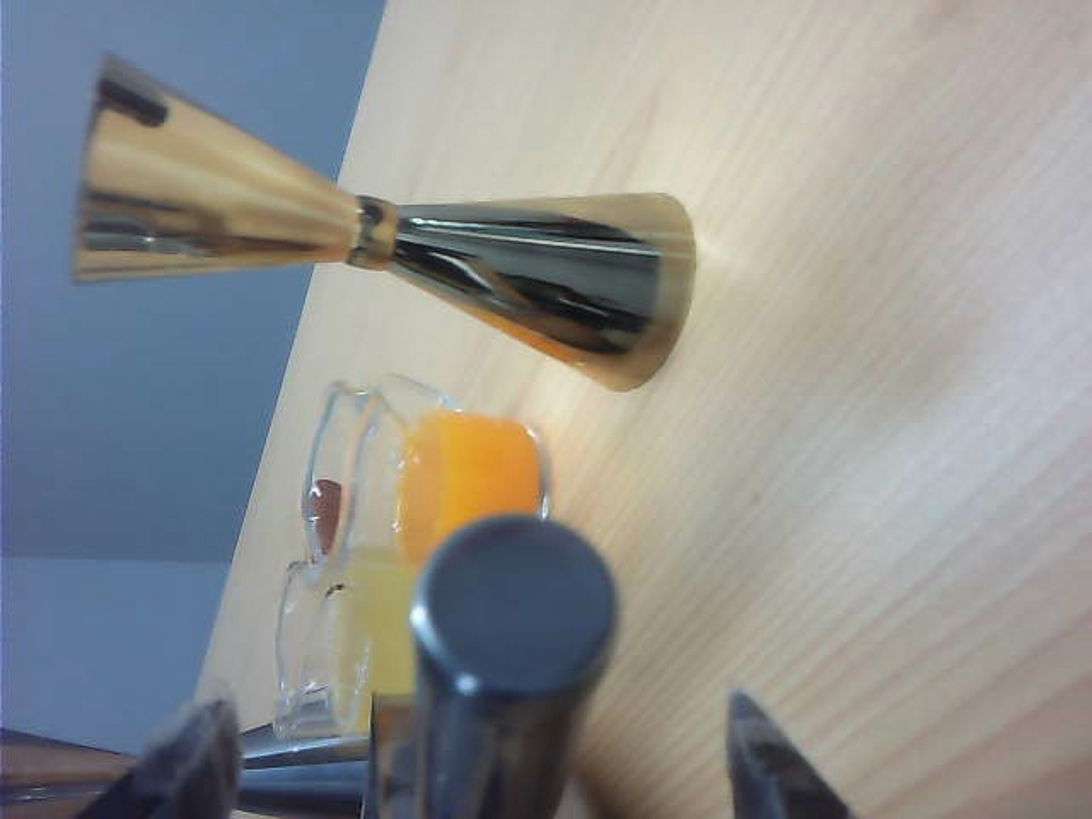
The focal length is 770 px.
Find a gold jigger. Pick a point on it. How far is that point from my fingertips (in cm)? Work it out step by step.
Where the fingertips would meet: at (483, 709), depth ≈ 9.6 cm
Gold jigger: at (586, 277), depth ≈ 18.0 cm
Ahead = object depth − fingertip depth = 18.0 − 9.6 = 8.4 cm
Right of the fingertips ≈ 1.6 cm
Down from the fingertips ≈ -6.7 cm
Straight-line distance = √(ahead² + right² + down²) = √(8.4² + 1.6² + (-6.7)²) = 10.9 cm
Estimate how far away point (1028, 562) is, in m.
0.11
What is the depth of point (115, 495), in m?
2.40
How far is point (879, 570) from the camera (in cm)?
12.9
